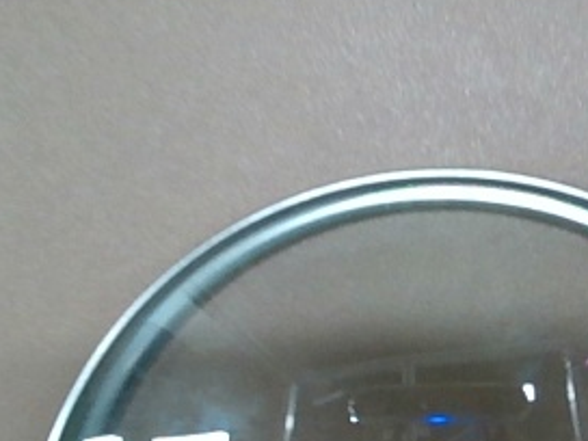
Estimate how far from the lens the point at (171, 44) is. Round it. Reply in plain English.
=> The photo places the point at (171, 44) at a depth of 18 cm.
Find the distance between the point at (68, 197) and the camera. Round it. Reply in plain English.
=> The photo places the point at (68, 197) at a depth of 19 cm.
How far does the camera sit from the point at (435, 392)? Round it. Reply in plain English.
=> Measured from the camera, the point at (435, 392) is 17 cm away.
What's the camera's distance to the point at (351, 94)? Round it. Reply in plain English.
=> By my estimate, the point at (351, 94) is 18 cm from the camera.
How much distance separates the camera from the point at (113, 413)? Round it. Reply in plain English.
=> The point at (113, 413) sits 18 cm from the camera.
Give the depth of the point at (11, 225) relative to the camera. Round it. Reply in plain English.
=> Looking through the camera, the point at (11, 225) is about 19 cm away.
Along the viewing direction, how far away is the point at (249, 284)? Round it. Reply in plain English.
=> The point at (249, 284) is at a depth of 18 cm.
